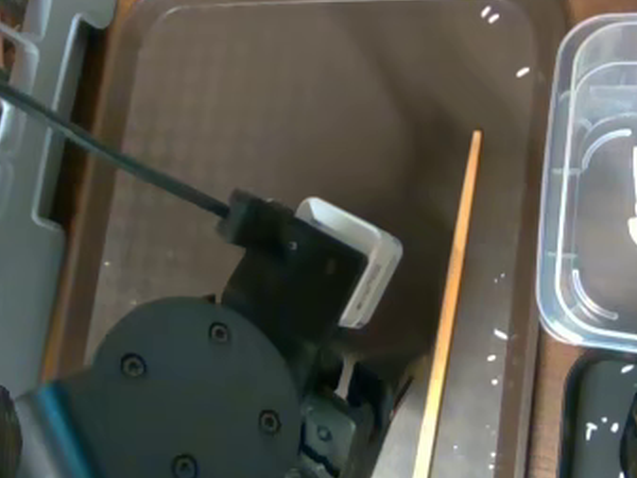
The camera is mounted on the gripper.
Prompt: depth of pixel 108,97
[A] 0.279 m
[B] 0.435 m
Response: [B] 0.435 m

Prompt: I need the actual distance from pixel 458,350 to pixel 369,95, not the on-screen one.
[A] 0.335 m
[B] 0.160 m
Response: [B] 0.160 m

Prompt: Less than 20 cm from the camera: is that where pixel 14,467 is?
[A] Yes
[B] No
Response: [A] Yes

